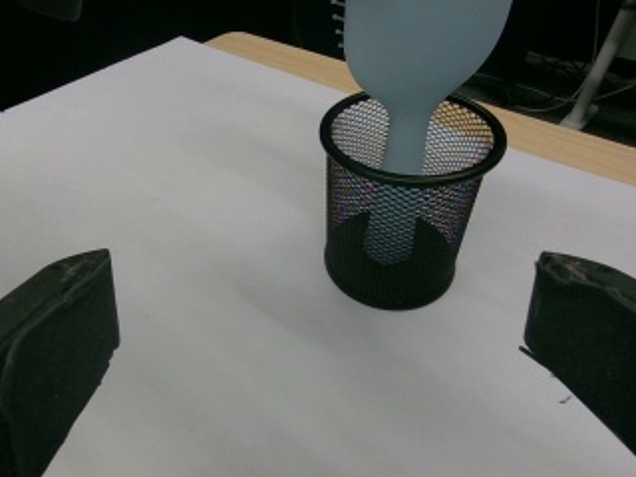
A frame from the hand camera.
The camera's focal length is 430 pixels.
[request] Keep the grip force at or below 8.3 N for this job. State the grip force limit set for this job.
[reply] The grip force limit is 8.3 N.
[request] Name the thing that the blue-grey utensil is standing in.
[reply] A black mesh cup
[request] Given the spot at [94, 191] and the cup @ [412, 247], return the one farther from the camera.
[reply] The spot at [94, 191]
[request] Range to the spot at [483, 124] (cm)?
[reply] ~22.8 cm
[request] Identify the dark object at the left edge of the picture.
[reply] It is one of the gripper's dark fingers.
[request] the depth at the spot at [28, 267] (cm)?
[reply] ~28.1 cm
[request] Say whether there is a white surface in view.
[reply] Yes, a white surface covers most of the view.
